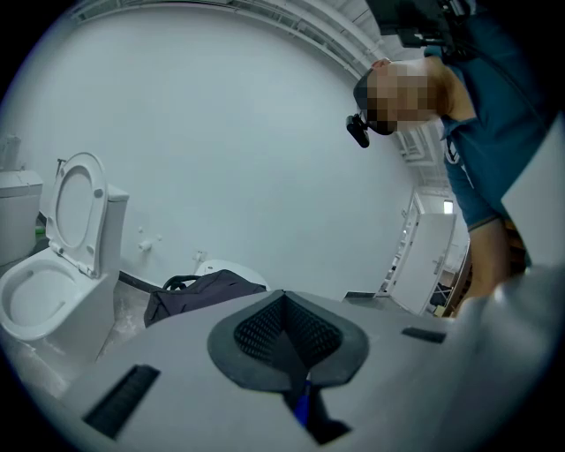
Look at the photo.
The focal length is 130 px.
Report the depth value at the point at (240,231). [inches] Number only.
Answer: 32.9
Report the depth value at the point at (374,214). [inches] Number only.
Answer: 53.1
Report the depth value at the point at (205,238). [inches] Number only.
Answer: 30.0
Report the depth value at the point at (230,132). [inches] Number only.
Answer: 26.9
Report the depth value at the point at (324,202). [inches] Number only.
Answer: 40.7
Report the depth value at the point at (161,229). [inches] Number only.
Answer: 25.5
